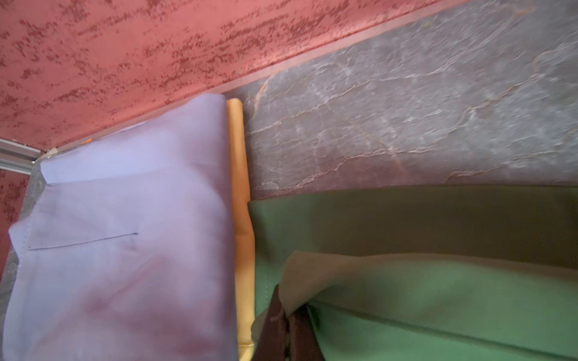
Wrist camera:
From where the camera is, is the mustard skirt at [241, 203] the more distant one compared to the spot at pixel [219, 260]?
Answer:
Yes
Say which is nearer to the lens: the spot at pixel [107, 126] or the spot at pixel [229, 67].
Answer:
spot at pixel [229, 67]
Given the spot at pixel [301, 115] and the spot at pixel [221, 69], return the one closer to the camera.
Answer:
spot at pixel [301, 115]
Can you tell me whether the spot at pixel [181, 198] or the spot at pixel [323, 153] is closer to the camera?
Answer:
spot at pixel [181, 198]
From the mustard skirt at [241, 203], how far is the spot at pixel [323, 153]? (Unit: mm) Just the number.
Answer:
90
